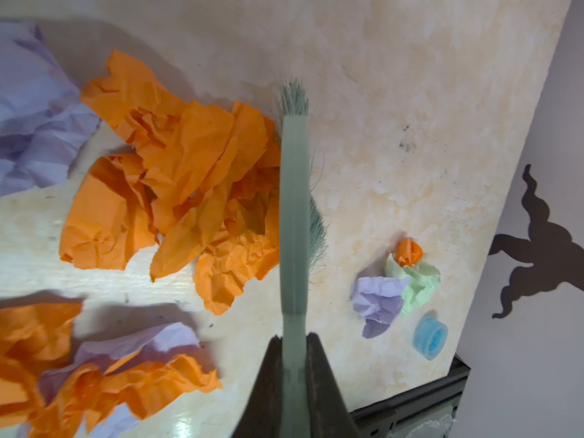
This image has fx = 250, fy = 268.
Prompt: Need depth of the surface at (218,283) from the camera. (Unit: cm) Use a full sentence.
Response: Measured from the camera, the surface at (218,283) is 16.3 centimeters away.

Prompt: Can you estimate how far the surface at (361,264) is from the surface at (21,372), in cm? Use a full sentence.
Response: The distance separating the surface at (21,372) and the surface at (361,264) is roughly 24.0 centimeters.

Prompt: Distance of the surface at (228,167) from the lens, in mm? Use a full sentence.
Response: From the viewpoint of this photo, the surface at (228,167) is 133 millimeters away.

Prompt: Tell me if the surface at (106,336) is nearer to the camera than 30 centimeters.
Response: Yes

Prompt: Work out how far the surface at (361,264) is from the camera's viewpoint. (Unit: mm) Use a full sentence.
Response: The distance between the lens and the surface at (361,264) is 251 millimeters.

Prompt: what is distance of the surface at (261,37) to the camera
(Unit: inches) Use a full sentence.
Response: The surface at (261,37) has a depth from the camera of 6.0 inches.

